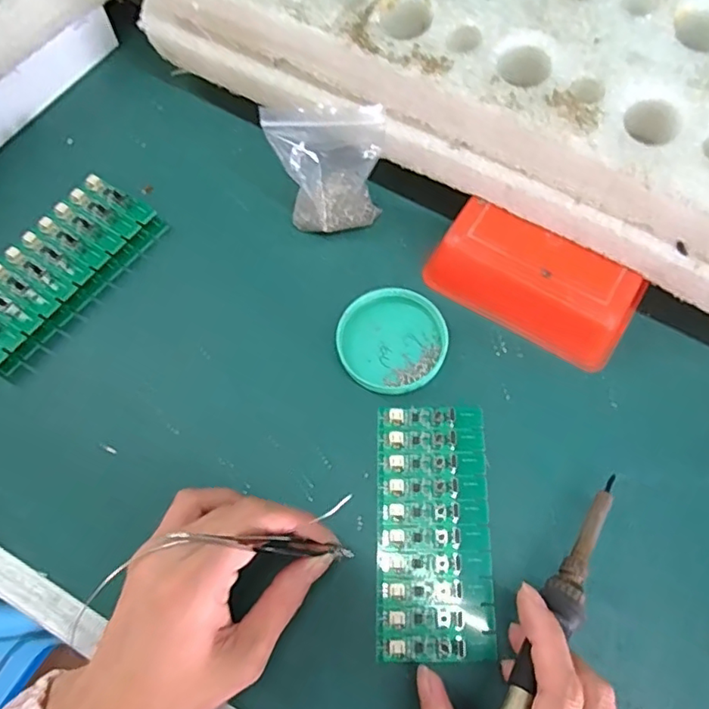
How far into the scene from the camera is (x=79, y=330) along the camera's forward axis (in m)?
0.383

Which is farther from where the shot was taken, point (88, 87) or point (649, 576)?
point (88, 87)

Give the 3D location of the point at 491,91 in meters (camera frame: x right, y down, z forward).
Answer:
(0.072, -0.134, 0.297)

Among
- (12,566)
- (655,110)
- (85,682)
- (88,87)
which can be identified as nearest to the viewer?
(85,682)

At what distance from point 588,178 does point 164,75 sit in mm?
335

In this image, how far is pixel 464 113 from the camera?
31.0 centimetres

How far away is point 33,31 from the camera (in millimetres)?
410

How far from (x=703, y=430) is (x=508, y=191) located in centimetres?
18.4

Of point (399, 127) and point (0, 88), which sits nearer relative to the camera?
point (399, 127)

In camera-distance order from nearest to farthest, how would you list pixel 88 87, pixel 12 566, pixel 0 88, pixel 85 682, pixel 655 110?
pixel 85 682, pixel 655 110, pixel 12 566, pixel 0 88, pixel 88 87

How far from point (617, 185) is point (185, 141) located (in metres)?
0.304

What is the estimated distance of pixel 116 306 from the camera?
1.283 feet

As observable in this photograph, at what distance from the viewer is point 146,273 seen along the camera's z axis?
39.9cm

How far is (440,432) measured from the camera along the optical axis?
1.091 feet

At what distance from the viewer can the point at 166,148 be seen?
1.420ft

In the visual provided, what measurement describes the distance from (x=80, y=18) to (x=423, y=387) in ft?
1.169

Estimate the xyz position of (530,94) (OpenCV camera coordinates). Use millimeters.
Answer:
(91, -132, 294)

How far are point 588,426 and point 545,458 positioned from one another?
0.112 feet

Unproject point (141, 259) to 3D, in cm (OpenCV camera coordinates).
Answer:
(-14.2, -6.2, 39.8)

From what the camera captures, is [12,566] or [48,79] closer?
[12,566]

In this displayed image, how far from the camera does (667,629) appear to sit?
0.283 m

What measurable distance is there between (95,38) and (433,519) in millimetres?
424

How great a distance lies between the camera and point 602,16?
0.987 feet
